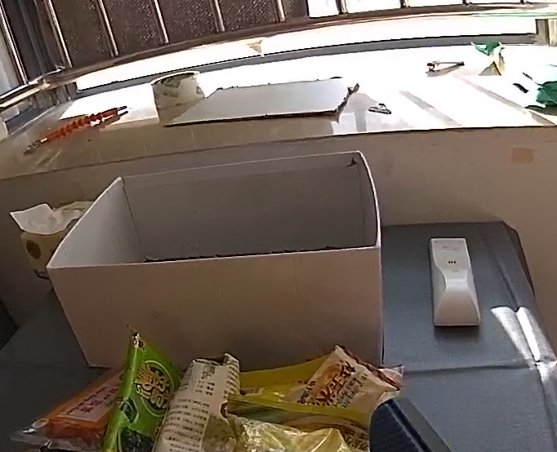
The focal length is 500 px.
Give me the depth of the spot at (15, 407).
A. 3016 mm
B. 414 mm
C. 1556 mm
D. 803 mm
B
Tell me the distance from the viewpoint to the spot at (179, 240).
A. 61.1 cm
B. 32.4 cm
A
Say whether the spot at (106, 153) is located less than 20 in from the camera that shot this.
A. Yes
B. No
B
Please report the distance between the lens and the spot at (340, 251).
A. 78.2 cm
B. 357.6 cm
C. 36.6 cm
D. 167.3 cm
C
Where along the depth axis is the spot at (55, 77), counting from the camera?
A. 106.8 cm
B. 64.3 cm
A
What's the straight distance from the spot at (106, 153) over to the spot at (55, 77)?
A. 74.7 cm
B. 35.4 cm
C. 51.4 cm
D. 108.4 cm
C
